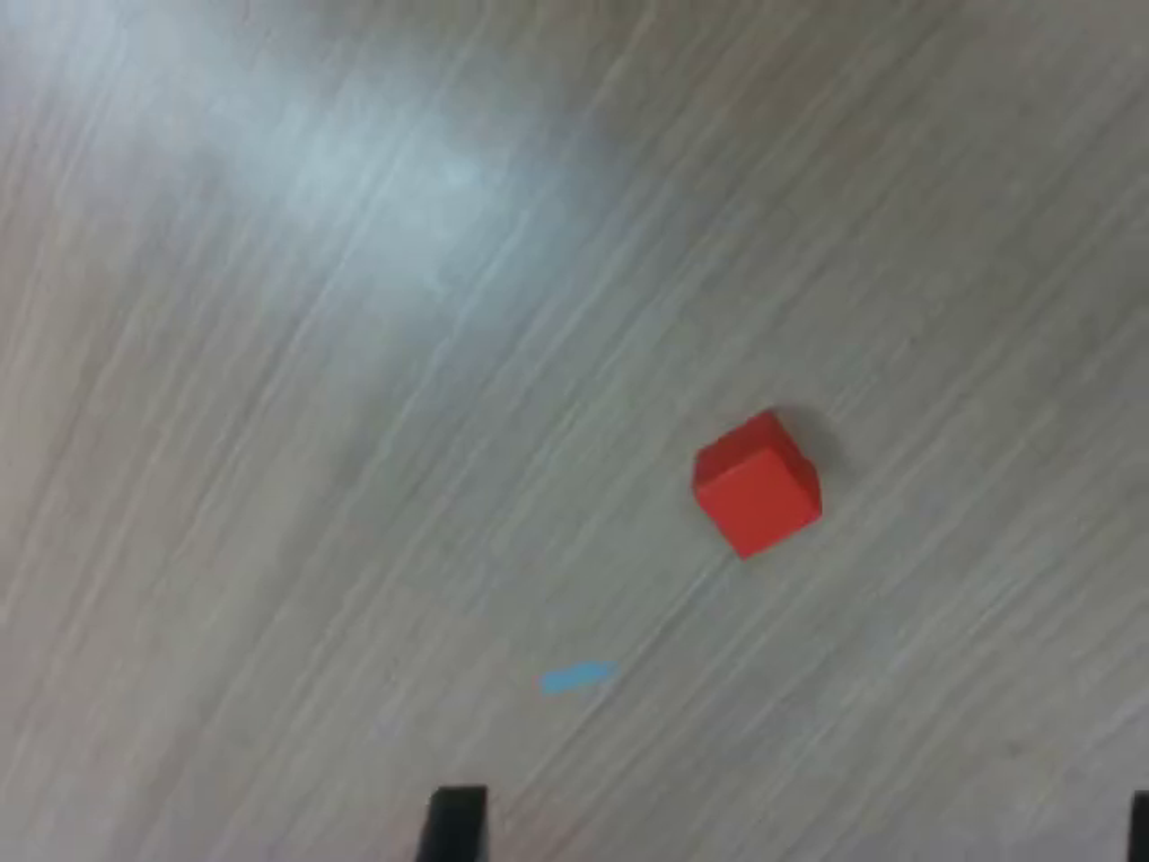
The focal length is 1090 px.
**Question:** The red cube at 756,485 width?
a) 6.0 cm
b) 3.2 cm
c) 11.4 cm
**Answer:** b

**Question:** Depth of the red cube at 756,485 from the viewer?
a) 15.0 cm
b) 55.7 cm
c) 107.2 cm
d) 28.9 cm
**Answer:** d

